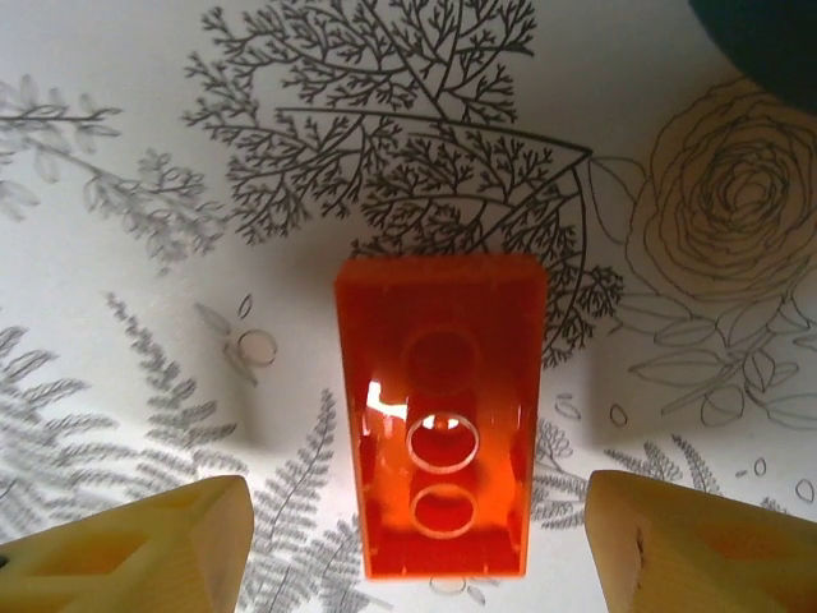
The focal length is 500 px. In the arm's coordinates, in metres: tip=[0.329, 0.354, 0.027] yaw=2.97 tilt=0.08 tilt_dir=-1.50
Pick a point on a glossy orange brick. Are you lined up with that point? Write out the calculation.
Glossy orange brick: at (441, 420)
Spot straight below the gripper: (418, 496)
Offset right in the image ≈ 0.003 m
Offset up in the image ≈ 0.016 m
Image right, in the arm's axes = (cos(yaw), sin(yaw)) = (cos(2.97), sin(2.97)) = (-0.985, 0.171)
Image up, in the arm's axes = (-sin(yaw), cos(yaw)) = (-0.171, -0.985)
Move = offset right · image right + offset up · image up = 0.003 · (-0.985, 0.171) + 0.016 · (-0.171, -0.985) = (-0.006, -0.015) m
Goal = tip + move = (0.329, 0.354) + (-0.006, -0.015) = (0.323, 0.339) m
Distance to move = √((-0.006)² + (-0.015)²) = 0.016 m
Lined up (within 0.02 m)? 0.016 < 0.02, so yes
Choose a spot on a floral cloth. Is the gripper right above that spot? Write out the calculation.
Floral cloth: at (153, 155)
Spot straight below the gripper: (418, 496)
Offset right in the image ≈ -0.043 m
Offset up in the image ≈ 0.062 m
Image right, in the arm's axes = (cos(yaw), sin(yaw)) = (cos(2.97), sin(2.97)) = (-0.985, 0.171)
Image up, in the arm's axes = (-sin(yaw), cos(yaw)) = (-0.171, -0.985)
Move = offset right · image right + offset up · image up = -0.043 · (-0.985, 0.171) + 0.062 · (-0.171, -0.985) = (0.032, -0.068) m
Goal = tip + move = (0.329, 0.354) + (0.032, -0.068) = (0.361, 0.286) m
Distance to move = √(0.032² + (-0.068)²) = 0.075 m
Lined up (within 0.02 m)? 0.075 ≥ 0.02, so no
